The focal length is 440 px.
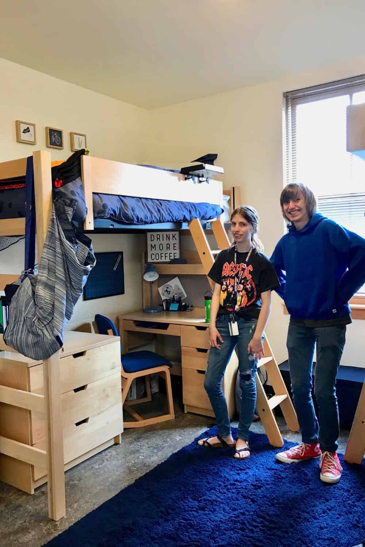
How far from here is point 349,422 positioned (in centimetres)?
277

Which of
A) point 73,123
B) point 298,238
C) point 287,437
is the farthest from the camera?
point 73,123

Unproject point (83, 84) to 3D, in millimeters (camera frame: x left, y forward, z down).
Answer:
(743, 3262, -1416)

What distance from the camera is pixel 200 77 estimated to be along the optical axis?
10.5 feet

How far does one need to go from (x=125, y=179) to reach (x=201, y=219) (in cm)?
82

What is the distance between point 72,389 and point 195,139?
7.74ft

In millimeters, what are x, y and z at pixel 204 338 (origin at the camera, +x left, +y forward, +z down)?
(-153, 2979, 447)

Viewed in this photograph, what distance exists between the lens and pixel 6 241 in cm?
263

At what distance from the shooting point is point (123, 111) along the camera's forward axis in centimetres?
372

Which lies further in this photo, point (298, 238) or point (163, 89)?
point (163, 89)

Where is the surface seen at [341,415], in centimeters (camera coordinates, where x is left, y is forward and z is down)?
(-102, 279, 91)

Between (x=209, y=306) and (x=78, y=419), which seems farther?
(x=209, y=306)

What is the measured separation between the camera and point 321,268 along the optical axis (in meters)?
2.12

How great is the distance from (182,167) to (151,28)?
86cm

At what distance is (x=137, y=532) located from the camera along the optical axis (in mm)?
1824

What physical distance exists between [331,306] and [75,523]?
5.01ft

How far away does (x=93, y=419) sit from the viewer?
2.47m

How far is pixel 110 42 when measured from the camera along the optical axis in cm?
261

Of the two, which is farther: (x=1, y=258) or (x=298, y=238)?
(x=1, y=258)

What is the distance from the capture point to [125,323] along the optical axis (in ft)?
11.5

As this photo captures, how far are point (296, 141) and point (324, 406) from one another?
2.03 meters

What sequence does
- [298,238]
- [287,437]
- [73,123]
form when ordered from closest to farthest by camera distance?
[298,238] → [287,437] → [73,123]

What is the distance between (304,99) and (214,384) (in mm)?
2212
